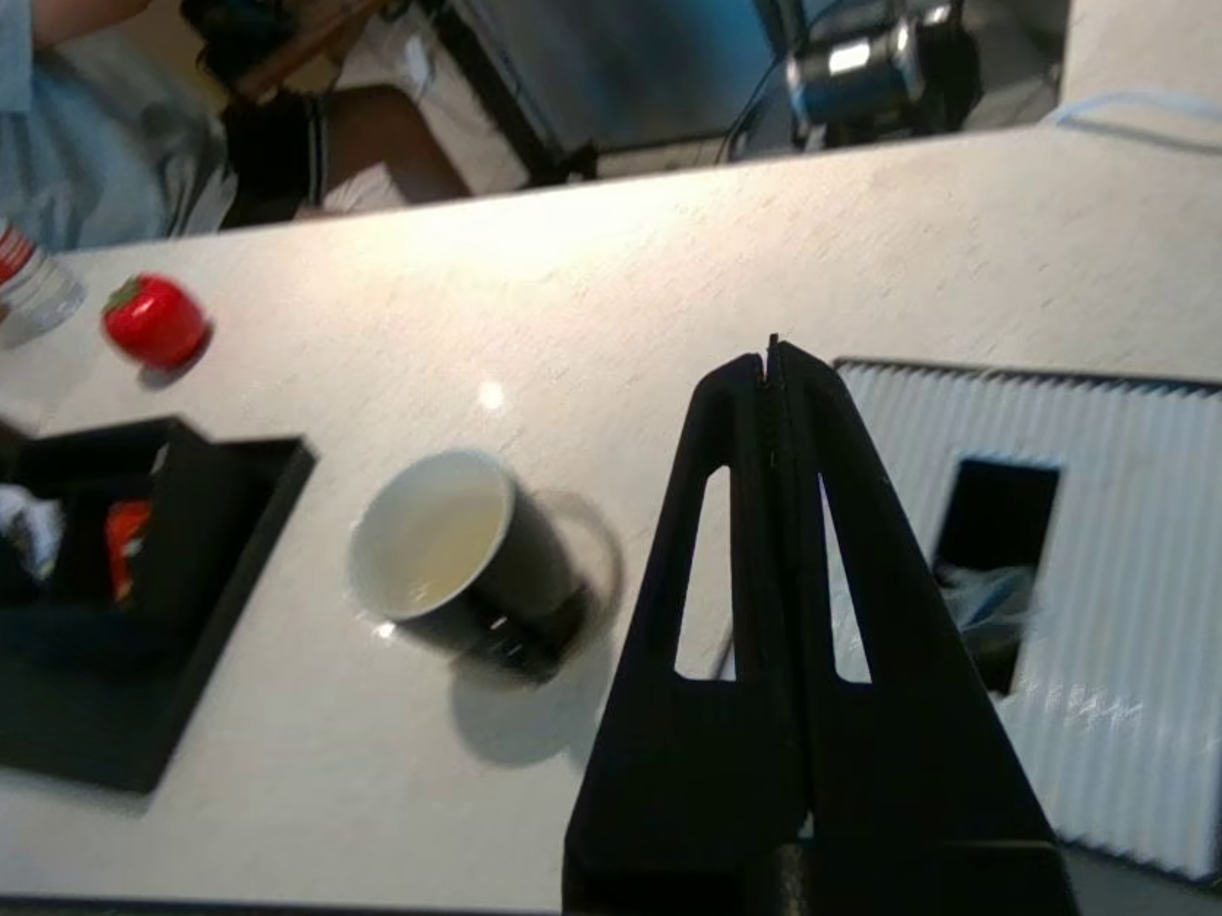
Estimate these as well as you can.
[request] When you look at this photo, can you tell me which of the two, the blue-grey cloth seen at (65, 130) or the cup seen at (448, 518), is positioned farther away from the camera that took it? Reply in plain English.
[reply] Out of the blue-grey cloth seen at (65, 130) and the cup seen at (448, 518), the one further from the camera is the blue-grey cloth.
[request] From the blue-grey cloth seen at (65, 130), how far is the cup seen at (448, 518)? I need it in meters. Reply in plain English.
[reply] The 3D distance between the blue-grey cloth seen at (65, 130) and the cup seen at (448, 518) comes to 1.167 m.
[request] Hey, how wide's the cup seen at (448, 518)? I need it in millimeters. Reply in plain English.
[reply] Edge to edge, the cup seen at (448, 518) spans 82 mm.
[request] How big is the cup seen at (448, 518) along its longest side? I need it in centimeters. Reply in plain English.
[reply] The estimated length of the cup seen at (448, 518) is 11.9 cm.
